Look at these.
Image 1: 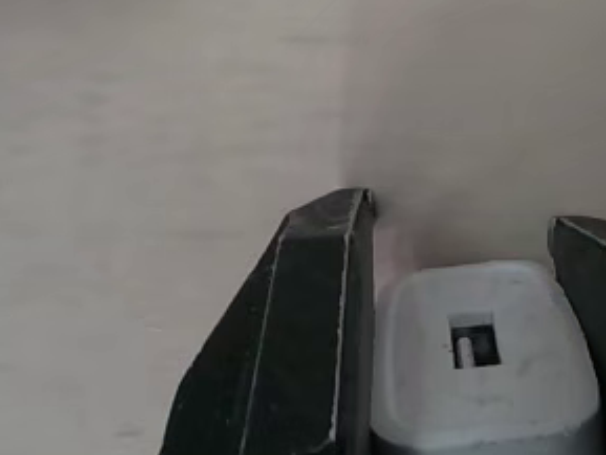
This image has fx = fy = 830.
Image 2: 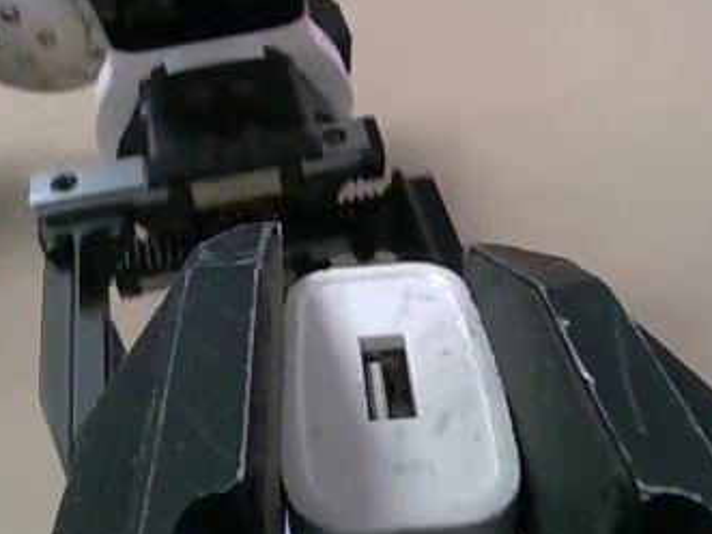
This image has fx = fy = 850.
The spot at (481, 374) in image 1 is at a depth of 81 millimetres.
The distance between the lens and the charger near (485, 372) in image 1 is 81 millimetres.
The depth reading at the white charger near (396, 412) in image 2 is 84 millimetres.
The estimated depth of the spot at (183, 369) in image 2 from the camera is 68 millimetres.
